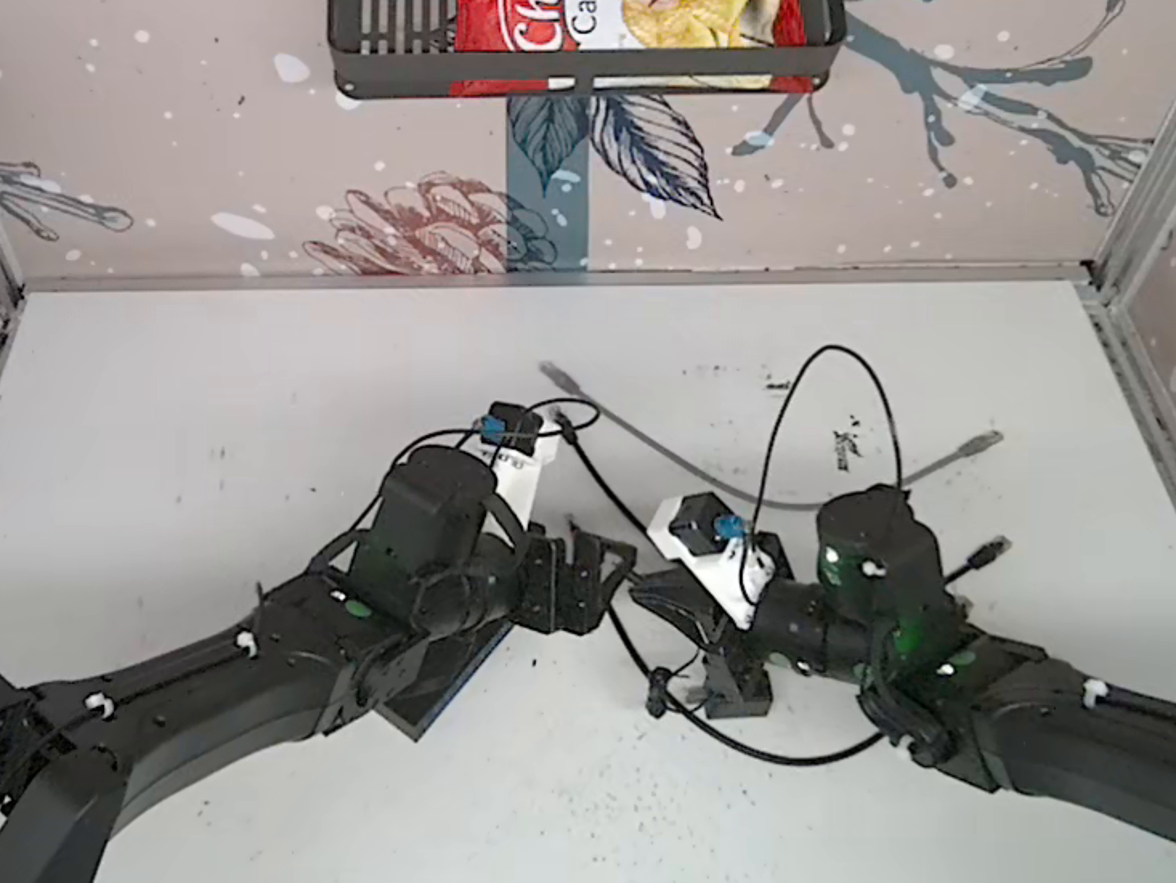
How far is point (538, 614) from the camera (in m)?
0.776
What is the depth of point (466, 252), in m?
1.273
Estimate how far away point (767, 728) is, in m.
0.920
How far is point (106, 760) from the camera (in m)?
0.467
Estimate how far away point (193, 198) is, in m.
1.229
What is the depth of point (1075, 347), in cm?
119.7
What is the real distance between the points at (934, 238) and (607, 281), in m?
0.358
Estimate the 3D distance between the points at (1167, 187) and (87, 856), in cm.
118.1
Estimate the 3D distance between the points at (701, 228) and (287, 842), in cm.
74.4
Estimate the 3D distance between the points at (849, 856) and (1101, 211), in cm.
75.4
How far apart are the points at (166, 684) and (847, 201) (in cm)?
94.0
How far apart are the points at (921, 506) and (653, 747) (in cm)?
35.7
